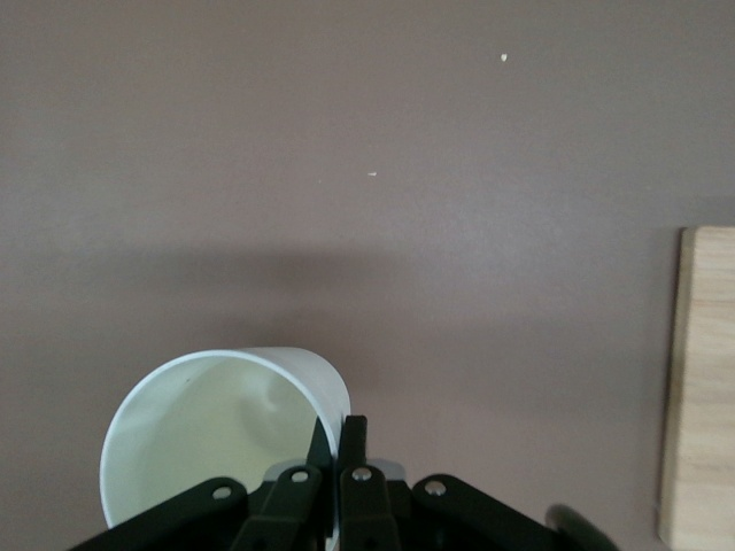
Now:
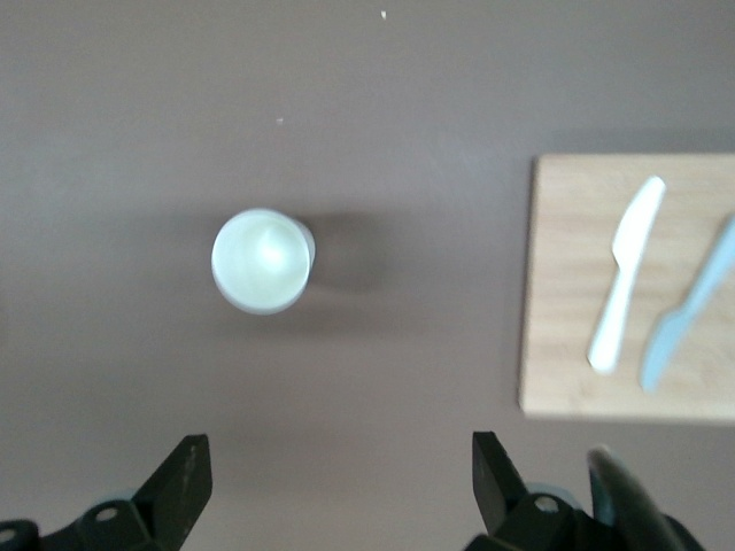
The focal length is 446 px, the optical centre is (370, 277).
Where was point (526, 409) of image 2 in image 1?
[675, 546]
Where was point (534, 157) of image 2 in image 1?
[684, 228]
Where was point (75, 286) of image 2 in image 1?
[96, 365]
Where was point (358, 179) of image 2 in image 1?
[465, 247]
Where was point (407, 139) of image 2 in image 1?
[527, 202]
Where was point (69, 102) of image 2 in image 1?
[115, 143]
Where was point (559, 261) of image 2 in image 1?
[719, 357]
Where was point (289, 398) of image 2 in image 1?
hidden
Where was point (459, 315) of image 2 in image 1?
[585, 419]
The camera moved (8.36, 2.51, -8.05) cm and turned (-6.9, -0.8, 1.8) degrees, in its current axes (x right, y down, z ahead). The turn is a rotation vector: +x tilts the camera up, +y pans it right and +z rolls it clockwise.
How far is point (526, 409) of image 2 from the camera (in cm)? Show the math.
Same point in image 1: (675, 546)
Lens distortion: small
Corrected for the turn = (675, 546) rotated by (6.9, 0.8, -1.8) degrees = (672, 470)
Parallax in x = 672 - 526 = 146 px
Pixels from centre = 672 - 370 = 302 px
Depth = (focal length * move right - pixels from centre * move ahead) / parallax = (446 * 8.36 - 302 * (-8.05)) / 146 = (3728.56 - (-2431.1)) / 146 = 6159.66 / 146 = 42.2 cm
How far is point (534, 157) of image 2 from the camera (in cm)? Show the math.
Same point in image 1: (684, 228)
Lens distortion: small
Corrected for the turn = (684, 228) rotated by (6.9, 0.8, -1.8) degrees = (698, 161)
Parallax in x = 698 - 534 = 164 px
Pixels from centre = 698 - 370 = 328 px
Depth = (focal length * move right - pixels from centre * move ahead) / parallax = (446 * 8.36 - 328 * (-8.05)) / 164 = (3728.56 - (-2640.4)) / 164 = 6368.96 / 164 = 38.8 cm
